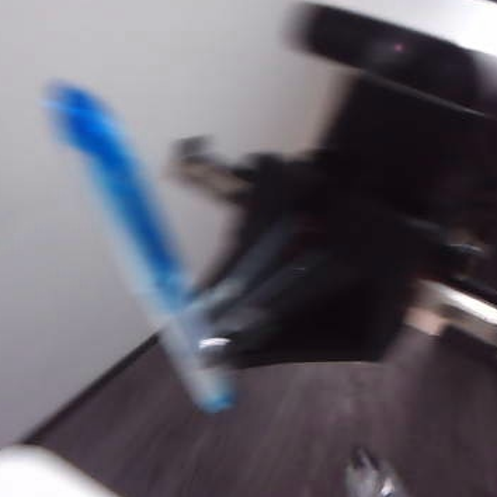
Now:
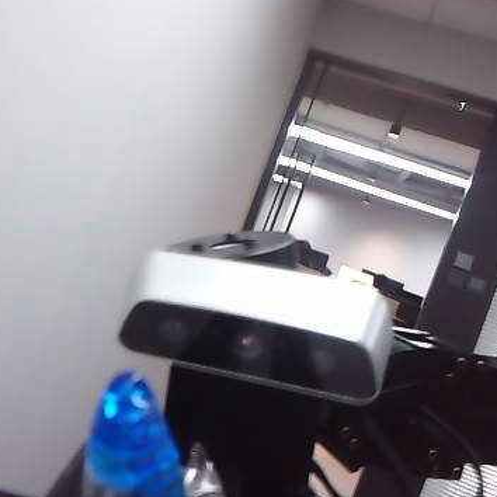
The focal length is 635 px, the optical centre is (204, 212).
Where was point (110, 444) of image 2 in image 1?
on the gripper
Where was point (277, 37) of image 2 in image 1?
out of view
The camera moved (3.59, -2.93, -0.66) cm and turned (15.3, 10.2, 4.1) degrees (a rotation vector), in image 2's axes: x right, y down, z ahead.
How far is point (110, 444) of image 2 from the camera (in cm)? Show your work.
Same point in image 1: it moves with the camera, so can't triangulate
Depth by eye ≈ 9.0 cm
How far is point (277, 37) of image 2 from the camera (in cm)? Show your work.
Same point in image 1: out of view, so can't triangulate
Depth by eye ≈ 173.2 cm
